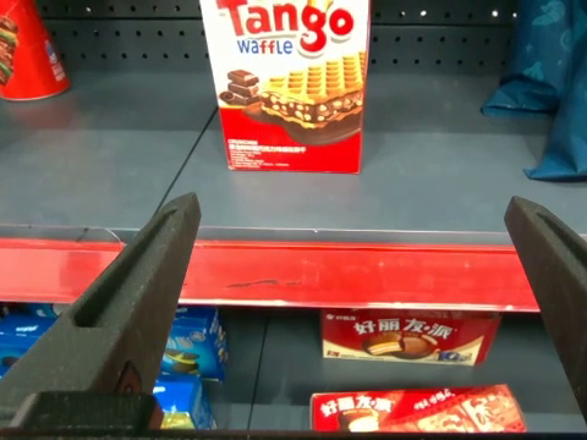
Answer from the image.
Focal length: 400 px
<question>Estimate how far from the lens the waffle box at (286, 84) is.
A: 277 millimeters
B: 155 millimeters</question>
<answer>A</answer>
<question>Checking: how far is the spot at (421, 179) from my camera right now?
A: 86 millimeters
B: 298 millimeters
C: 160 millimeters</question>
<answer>B</answer>
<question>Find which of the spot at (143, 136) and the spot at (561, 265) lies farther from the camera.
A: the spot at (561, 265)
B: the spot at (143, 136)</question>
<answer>B</answer>
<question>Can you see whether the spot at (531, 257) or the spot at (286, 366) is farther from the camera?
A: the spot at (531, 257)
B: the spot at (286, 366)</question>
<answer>B</answer>
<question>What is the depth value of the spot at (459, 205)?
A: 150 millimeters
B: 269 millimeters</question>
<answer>B</answer>
